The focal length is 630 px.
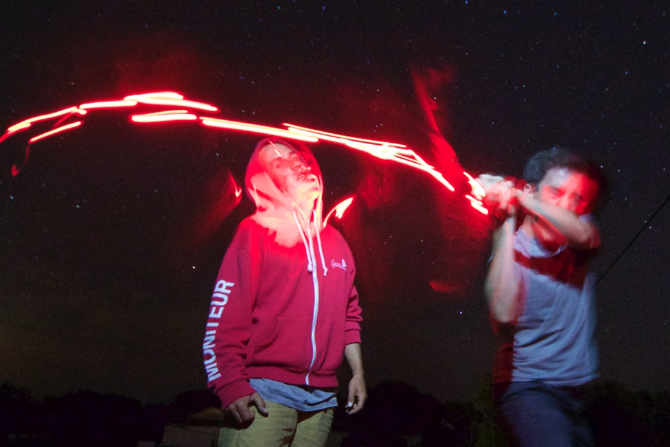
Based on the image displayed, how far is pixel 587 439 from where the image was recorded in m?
2.42

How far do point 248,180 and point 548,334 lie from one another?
148cm

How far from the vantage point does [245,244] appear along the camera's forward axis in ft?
8.96

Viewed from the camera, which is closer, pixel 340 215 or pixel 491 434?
pixel 340 215

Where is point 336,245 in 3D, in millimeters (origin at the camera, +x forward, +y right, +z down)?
(3054, 21, 116)

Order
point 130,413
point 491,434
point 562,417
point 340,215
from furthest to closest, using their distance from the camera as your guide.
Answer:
point 130,413 → point 491,434 → point 340,215 → point 562,417

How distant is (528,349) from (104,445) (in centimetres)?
5658

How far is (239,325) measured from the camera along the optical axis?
2.59 meters

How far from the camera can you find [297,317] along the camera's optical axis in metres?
2.70

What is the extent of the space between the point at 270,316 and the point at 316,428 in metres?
0.53

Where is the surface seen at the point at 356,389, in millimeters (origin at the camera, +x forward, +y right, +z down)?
(3105, 109, 830)

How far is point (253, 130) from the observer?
11.4ft

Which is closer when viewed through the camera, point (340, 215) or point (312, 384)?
point (312, 384)

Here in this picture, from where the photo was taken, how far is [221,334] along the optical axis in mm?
2561

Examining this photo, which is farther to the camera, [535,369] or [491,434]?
[491,434]

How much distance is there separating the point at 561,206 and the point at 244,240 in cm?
134

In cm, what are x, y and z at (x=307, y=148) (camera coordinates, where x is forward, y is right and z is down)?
(313, -10, -33)

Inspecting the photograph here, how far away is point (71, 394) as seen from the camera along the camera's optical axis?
68.3 meters

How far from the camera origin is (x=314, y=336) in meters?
2.72

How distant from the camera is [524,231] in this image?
255cm

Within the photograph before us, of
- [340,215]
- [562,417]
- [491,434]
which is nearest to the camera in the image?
[562,417]

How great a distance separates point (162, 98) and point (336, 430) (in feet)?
230

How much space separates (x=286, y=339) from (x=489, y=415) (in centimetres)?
5371
